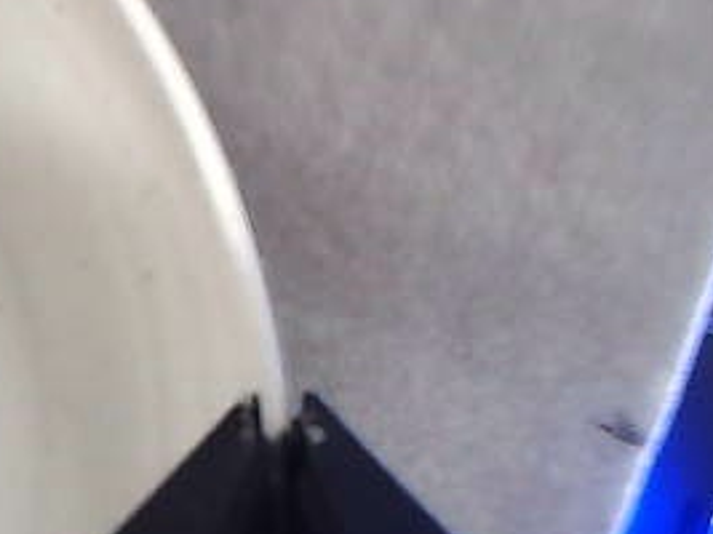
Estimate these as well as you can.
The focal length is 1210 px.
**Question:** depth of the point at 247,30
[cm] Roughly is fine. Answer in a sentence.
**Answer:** In this image, the depth of the point at 247,30 is roughly 26 cm.

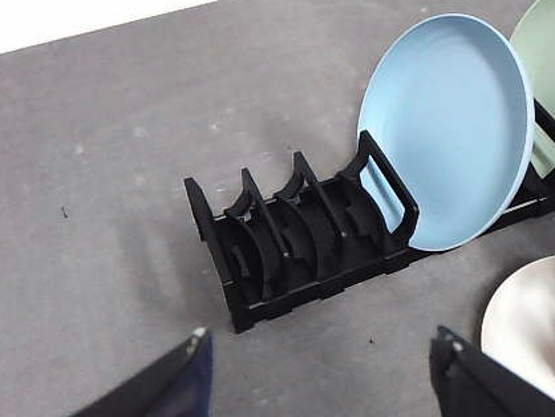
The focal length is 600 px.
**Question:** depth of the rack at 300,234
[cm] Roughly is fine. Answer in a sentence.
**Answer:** In this image, the depth of the rack at 300,234 is roughly 56 cm.

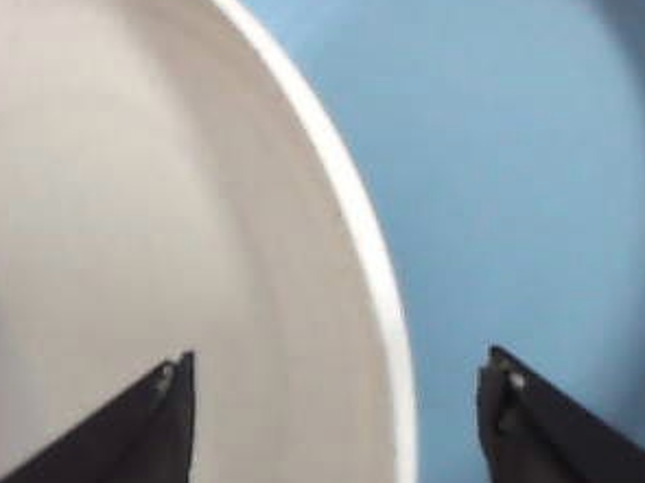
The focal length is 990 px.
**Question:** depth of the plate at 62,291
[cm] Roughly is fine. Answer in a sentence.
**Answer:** In this image, the depth of the plate at 62,291 is roughly 23 cm.

